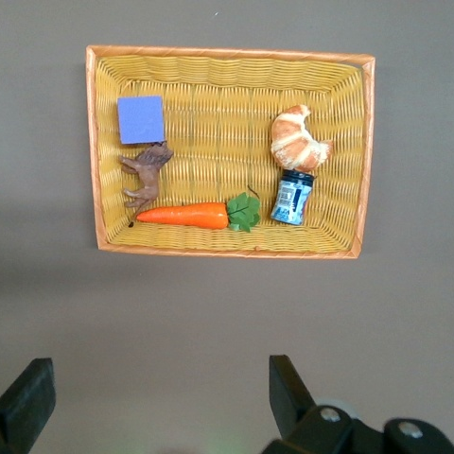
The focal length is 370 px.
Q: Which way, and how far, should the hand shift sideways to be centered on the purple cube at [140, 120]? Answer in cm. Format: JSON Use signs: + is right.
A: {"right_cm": -5.0}
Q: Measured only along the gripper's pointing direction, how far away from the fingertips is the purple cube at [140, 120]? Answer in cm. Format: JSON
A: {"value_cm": 35.7}
